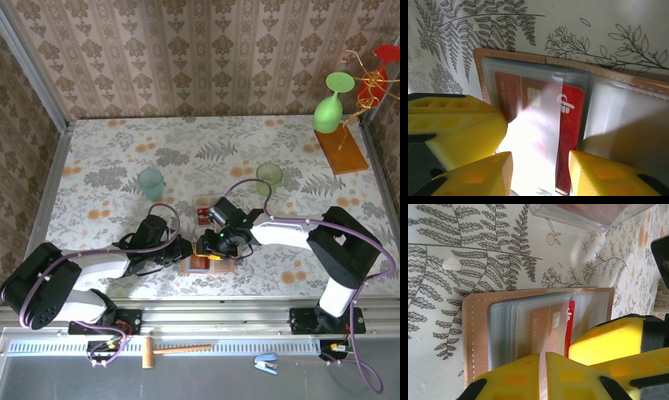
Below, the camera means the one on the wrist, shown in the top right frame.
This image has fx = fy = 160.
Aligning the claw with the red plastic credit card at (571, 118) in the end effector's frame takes 0.6 in right and 0.9 in up.
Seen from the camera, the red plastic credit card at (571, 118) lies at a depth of 3.5 in.
